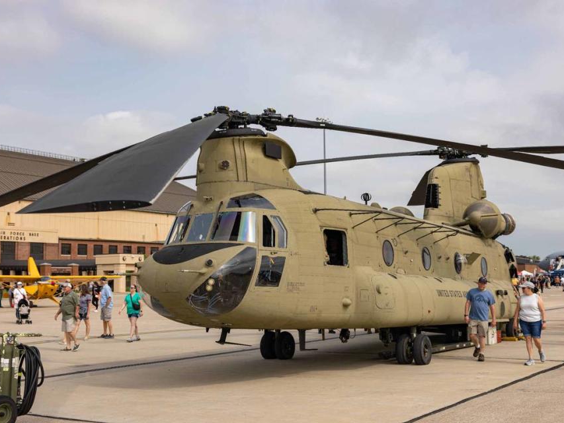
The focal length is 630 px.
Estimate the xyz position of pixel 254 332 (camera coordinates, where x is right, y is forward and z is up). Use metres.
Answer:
(-0.91, 21.10, -4.07)

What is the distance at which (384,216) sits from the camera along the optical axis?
13438 millimetres

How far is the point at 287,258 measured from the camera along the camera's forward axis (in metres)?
10.5

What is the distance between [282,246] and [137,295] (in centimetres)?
929

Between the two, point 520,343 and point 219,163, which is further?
point 520,343

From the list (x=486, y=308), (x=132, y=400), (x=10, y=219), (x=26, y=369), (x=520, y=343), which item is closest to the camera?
(x=26, y=369)

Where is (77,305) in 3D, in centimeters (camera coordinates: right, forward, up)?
(-521, 1604, -239)

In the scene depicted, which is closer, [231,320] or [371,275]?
[231,320]

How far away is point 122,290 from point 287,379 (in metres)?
64.0

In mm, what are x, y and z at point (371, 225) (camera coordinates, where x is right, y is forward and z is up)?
(1849, 12933, -279)

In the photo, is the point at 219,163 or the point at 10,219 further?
the point at 10,219

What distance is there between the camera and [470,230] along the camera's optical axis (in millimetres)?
18010

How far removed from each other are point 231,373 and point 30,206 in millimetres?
6081

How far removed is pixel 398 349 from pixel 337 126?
4.70 metres

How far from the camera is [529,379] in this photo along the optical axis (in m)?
10.3

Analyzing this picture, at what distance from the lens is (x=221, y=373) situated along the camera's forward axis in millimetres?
11711

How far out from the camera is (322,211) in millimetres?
11628

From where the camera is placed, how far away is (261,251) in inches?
399

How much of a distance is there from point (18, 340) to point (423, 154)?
13.0 m

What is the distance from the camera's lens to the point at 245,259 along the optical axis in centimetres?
985

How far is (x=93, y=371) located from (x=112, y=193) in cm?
697

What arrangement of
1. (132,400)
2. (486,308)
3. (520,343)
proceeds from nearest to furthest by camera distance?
(132,400) → (486,308) → (520,343)

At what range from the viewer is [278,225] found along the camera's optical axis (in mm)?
10649
